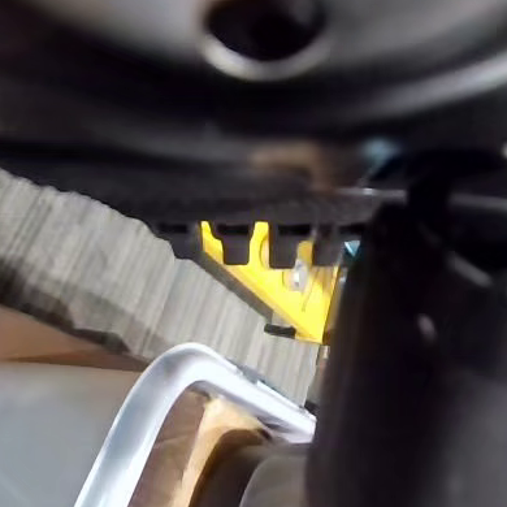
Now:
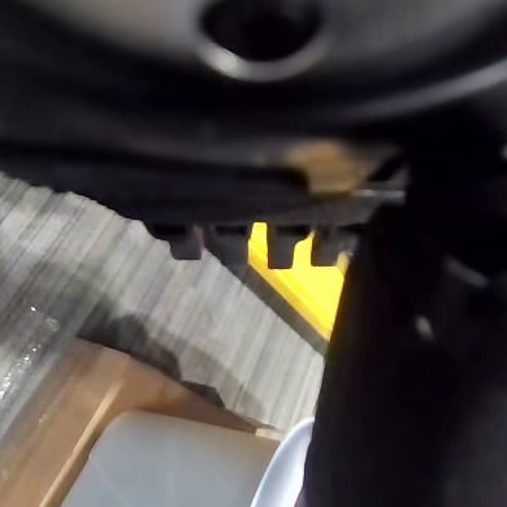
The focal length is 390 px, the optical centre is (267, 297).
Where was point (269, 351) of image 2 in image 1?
[178, 294]
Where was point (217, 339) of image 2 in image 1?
[115, 283]
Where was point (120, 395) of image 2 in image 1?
out of view
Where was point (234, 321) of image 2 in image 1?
[134, 263]
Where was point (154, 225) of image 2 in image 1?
on the gripper
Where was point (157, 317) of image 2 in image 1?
[36, 261]
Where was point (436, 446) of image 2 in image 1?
on the gripper
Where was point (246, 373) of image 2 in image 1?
[153, 317]
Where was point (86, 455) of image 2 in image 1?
out of view
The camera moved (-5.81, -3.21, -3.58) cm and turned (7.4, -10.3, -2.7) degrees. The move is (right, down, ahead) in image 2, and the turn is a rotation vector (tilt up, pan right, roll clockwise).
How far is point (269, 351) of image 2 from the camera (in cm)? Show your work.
Same point in image 1: (178, 294)
Lens distortion: small
Without the rotation = (178, 294) rotated by (-7.4, 10.3, 2.7) degrees = (248, 342)
Shift in x = 248 - 269 = -21 px
Pixels from centre = 248 - 267 = -19 px
Depth = (focal length × move right - pixels from centre × move ahead) / shift = (390 × (-5.81) - (-19) × (-3.58)) / (-21) = (-2265.9 - 68.02) / (-21) = -2333.92 / (-21) = 111.1 cm
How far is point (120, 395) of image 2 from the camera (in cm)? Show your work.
Same point in image 1: out of view, so can't triangulate
Estimated depth ≈ 56.2 cm
